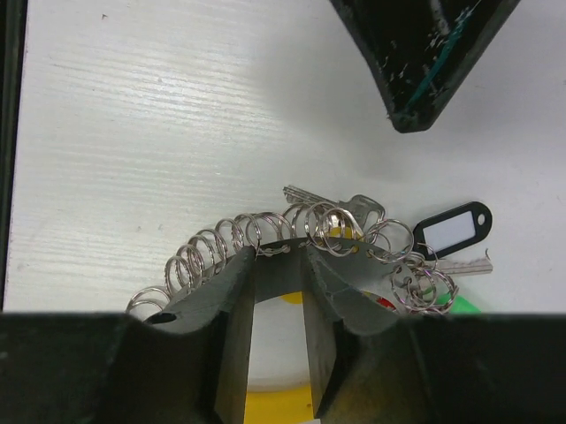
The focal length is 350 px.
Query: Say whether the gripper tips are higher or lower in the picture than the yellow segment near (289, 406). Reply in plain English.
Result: In the picture, the gripper tips appear higher than the yellow segment near (289, 406).
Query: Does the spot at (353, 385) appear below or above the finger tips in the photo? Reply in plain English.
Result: The spot at (353, 385) appears below the finger tips in the photo.
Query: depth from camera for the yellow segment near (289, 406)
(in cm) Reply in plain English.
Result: I'd estimate 17.5 centimetres.
